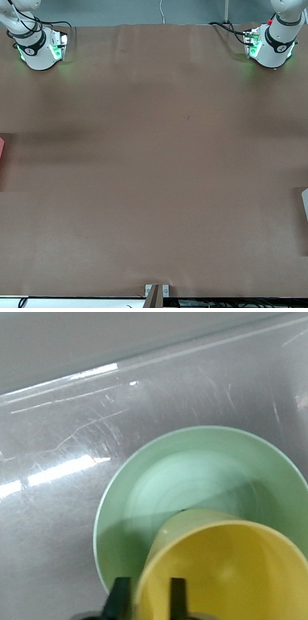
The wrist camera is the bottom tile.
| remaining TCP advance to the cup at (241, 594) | 36 millimetres |
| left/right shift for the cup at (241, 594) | right 50 millimetres |
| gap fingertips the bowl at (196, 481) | 94 millimetres |
